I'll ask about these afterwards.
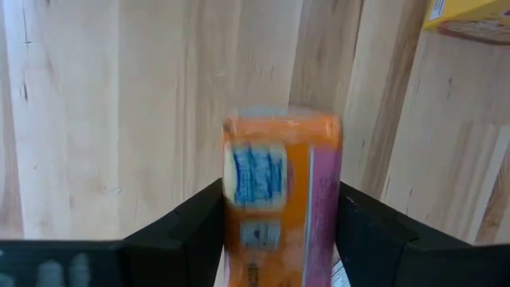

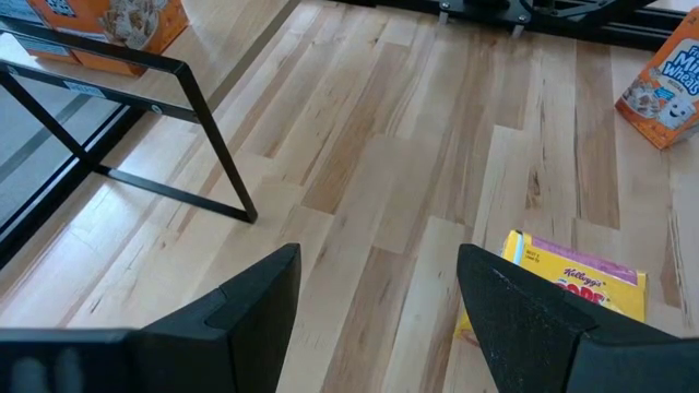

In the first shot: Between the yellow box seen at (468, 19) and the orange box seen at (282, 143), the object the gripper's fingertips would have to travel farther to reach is the yellow box.
